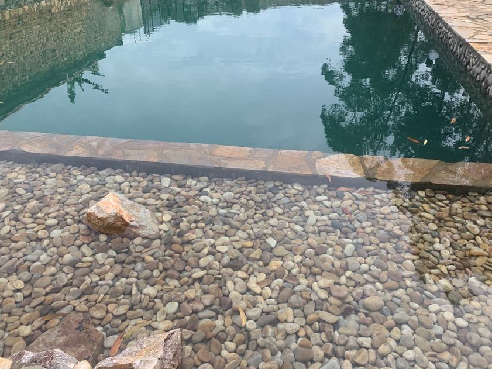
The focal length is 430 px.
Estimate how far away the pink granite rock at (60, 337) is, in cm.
213.9
